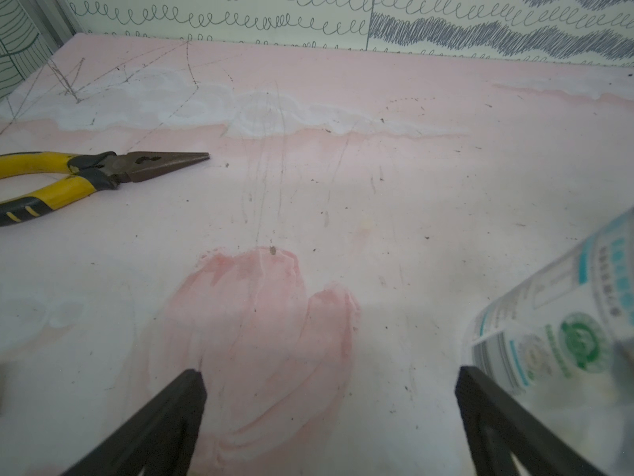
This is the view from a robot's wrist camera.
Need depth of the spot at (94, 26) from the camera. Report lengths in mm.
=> Approximately 359 mm.
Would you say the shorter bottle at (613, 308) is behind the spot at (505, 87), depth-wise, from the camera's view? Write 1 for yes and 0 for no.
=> 0
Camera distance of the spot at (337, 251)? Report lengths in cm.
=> Approximately 18 cm.
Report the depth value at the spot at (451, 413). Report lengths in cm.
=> Approximately 13 cm.
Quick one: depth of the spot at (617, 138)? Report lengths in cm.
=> Approximately 26 cm.
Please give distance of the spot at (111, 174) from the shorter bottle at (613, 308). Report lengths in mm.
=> Approximately 267 mm.
